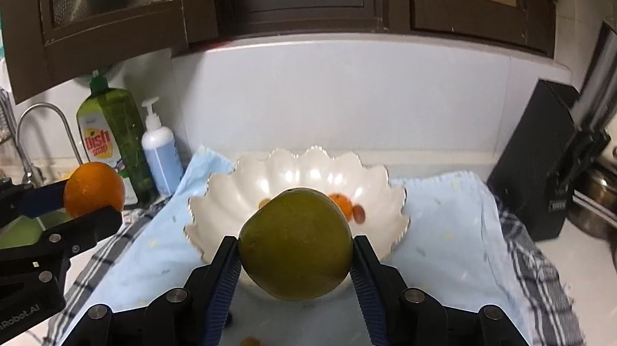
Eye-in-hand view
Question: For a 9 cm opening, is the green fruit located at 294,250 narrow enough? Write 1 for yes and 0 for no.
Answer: 1

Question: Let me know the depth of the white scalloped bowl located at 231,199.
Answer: 42.2 cm

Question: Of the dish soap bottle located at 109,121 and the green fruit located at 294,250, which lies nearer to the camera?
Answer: the green fruit

